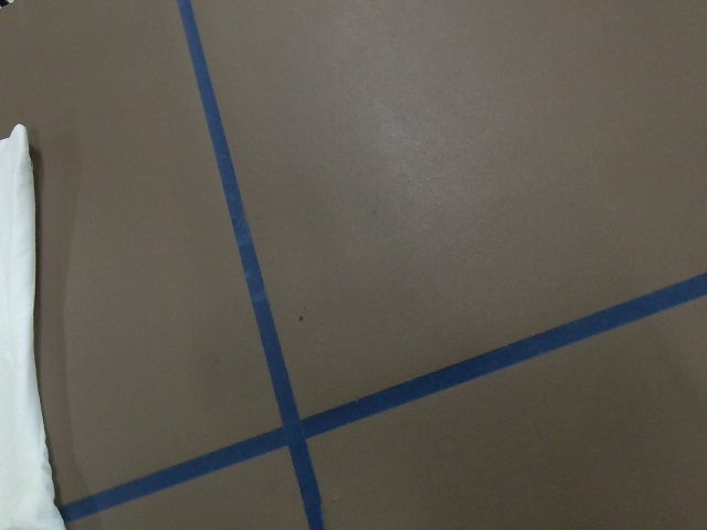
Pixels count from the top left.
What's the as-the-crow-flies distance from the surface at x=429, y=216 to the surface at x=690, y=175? Approx. 136 millimeters
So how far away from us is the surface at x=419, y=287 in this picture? Approx. 280 millimeters
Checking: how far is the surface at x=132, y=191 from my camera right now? Approx. 341 millimeters
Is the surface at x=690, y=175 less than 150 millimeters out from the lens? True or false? False
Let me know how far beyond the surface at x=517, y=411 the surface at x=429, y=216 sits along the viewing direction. Approx. 38 millimeters
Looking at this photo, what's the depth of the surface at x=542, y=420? Approx. 248 millimeters
